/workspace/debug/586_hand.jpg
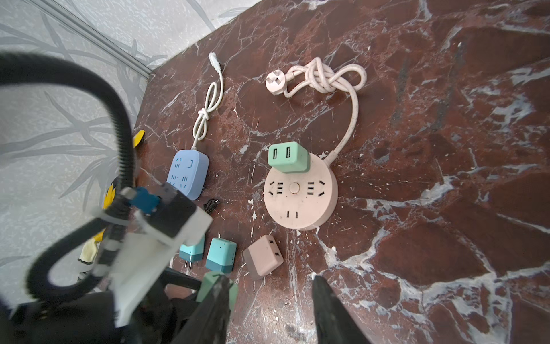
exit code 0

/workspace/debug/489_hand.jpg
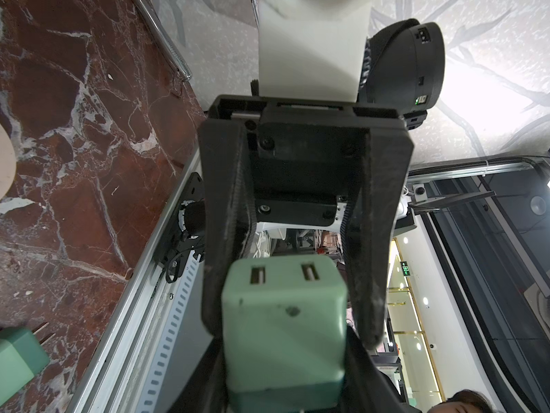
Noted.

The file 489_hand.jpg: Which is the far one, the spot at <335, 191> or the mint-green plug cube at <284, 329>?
Farther: the spot at <335, 191>
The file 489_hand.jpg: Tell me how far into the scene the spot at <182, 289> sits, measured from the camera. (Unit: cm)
Maybe 44.2 centimetres.
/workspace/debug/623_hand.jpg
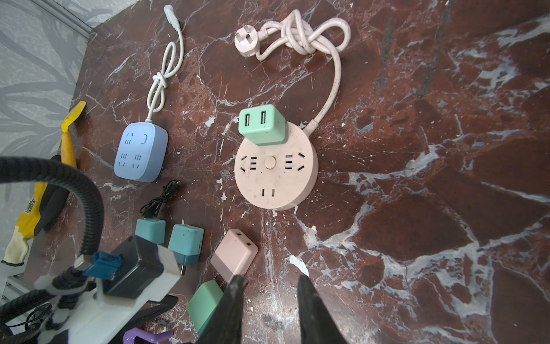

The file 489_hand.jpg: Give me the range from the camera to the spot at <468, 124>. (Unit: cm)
It's roughly 59.3 centimetres from the lens.
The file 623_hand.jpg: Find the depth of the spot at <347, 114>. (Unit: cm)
I'd estimate 23.1 centimetres.
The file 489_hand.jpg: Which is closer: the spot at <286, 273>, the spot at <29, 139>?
The spot at <286, 273> is nearer the lens.
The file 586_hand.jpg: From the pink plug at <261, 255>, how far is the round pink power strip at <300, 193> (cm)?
approx 9.7 centimetres
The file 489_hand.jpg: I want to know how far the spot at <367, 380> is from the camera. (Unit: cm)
6.3 centimetres.
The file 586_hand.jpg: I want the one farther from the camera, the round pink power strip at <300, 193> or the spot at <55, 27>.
the spot at <55, 27>
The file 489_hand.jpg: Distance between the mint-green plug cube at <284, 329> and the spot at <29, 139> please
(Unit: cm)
approx 31.9 centimetres
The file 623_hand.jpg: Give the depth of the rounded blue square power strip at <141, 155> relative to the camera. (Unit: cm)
About 33.1 centimetres from the camera.
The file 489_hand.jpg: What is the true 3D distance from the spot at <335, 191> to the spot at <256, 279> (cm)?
~8.4 centimetres
